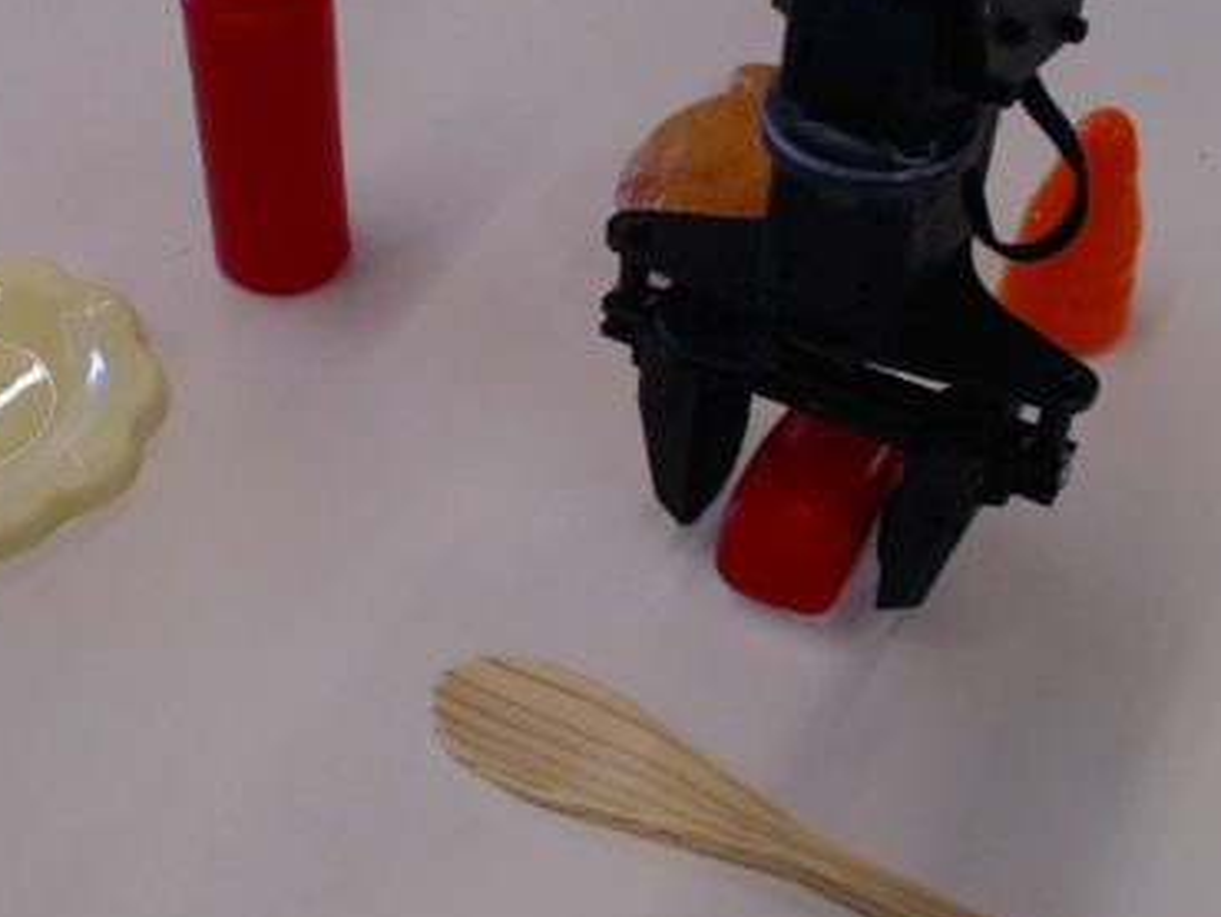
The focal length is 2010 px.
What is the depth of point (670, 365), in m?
0.41
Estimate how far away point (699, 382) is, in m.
0.41
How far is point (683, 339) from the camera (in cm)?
41.2
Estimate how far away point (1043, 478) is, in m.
0.39
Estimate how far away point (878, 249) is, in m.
0.37
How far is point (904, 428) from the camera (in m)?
0.40
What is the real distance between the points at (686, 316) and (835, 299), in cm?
4.1
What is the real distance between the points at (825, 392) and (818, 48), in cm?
8.3
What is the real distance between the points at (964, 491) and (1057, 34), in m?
0.09
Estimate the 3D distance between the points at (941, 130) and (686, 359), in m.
0.08
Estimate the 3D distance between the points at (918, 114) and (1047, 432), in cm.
7.5
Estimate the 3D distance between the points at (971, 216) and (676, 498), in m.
0.09
